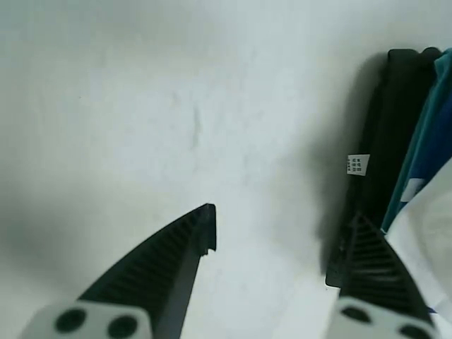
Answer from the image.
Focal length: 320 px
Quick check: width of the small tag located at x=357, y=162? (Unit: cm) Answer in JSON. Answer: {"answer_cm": 1.2}
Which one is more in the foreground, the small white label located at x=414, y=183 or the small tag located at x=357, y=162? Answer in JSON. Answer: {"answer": "small white label"}
